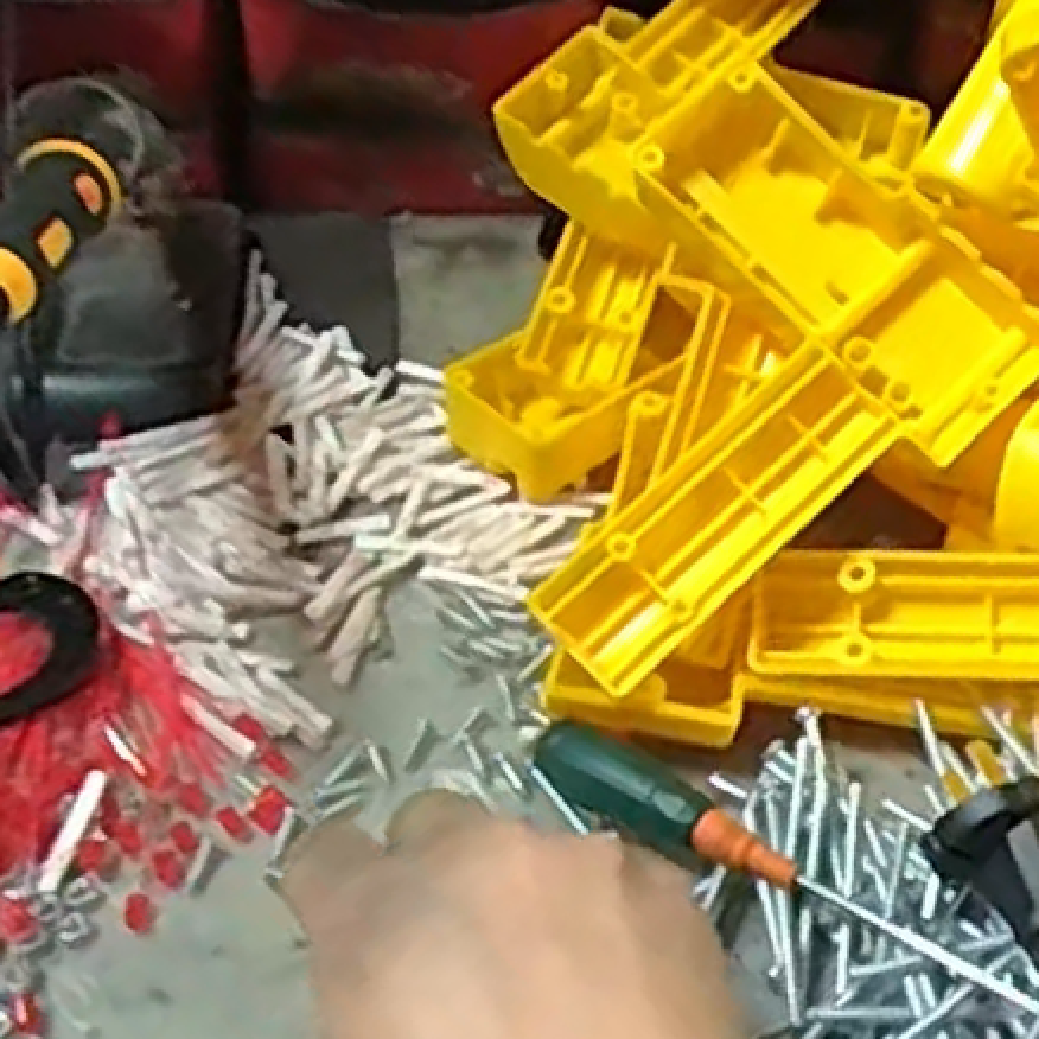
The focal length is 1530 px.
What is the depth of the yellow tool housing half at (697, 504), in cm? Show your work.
Edges: (564, 654), (855, 380)
Actual span ≈ 9.9 cm
Span in pixels = sqrt((855 - 564)^2 + (654 - 380)^2) = 400 px
Depth = focal length * actual span / span in pixels = 1530 * 9.9 / 400 = 37.9 cm
